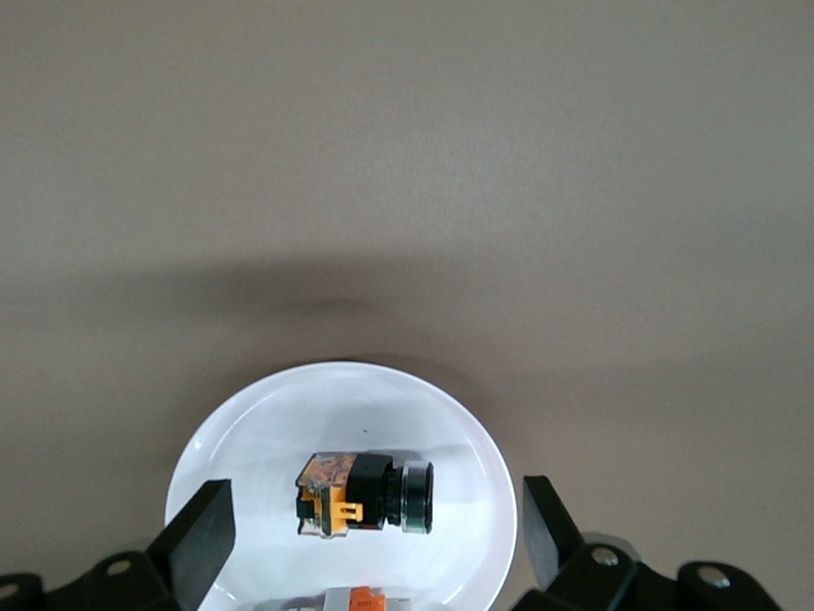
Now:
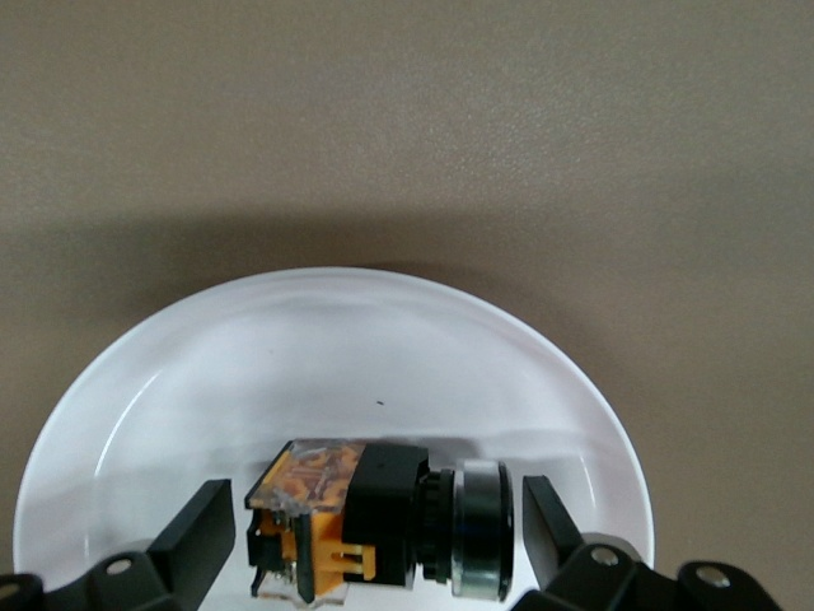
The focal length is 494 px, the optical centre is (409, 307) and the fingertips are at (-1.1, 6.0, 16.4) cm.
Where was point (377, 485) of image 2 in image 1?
[363, 475]
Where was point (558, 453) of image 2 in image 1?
[466, 457]
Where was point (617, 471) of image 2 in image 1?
[496, 467]
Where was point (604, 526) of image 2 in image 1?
[492, 497]
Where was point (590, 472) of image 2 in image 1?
[484, 467]
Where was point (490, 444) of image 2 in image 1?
[426, 453]
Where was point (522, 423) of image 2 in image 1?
[444, 442]
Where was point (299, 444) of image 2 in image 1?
[320, 455]
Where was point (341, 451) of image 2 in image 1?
[343, 458]
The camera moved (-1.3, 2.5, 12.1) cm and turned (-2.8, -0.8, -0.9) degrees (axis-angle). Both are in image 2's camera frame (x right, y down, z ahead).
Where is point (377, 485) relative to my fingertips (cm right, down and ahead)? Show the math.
In image 1: (363, 475)
Lens distortion: small
Without the rotation = (363, 475) rotated by (2.8, 0.8, 0.9) degrees = (368, 448)
Parallax in y = 448 − 485 = -37 px
Pixels from centre = 448 − 307 = 141 px
Depth = (focal length × move down − pixels from centre × move ahead) ÷ parallax = (494 × 2.5 − 141 × 12.1) ÷ (-37) = (1235 − 1706.1) ÷ (-37) = -471.1 ÷ (-37) = 12.7 cm
Right of the camera = (x − centre x) × depth ÷ focal length = (377 − 409) × 12.7 ÷ 494 = -0.8 cm
Down from the camera = (y − centre y) × depth ÷ focal length = (485 − 307) × 12.7 ÷ 494 = 4.6 cm
From the fingertips = (right, down, depth) − fingertips = (-0.8, 4.6, 12.7) − (-1.1, 6.0, 16.4) = (0.3, -1.4, -3.7) cm
Between the fingers? maybe
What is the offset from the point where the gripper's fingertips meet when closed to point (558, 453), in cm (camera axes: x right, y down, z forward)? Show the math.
In image 1: (466, 457)
Lens distortion: small
Without the rotation = (466, 457) rotated by (2.8, 0.8, 0.9) degrees = (470, 432)
Parallax in x = 470 − 558 = -88 px
Pixels from centre = 470 − 409 = 61 px
Depth = (focal length × move right − pixels from centre × move ahead) ÷ parallax = (494 × (-1.3) − 61 × 12.1) ÷ (-88) = (-642.2 − 738.1) ÷ (-88) = -1380.3 ÷ (-88) = 15.7 cm
Right of the camera = (x − centre x) × depth ÷ focal length = (558 − 409) × 15.7 ÷ 494 = 4.7 cm
Down from the camera = (y − centre y) × depth ÷ focal length = (453 − 307) × 15.7 ÷ 494 = 4.6 cm
From the fingertips = (right, down, depth) − fingertips = (4.7, 4.6, 15.7) − (-1.1, 6.0, 16.4) = (5.8, -1.4, -0.7) cm
Between the fingers? no
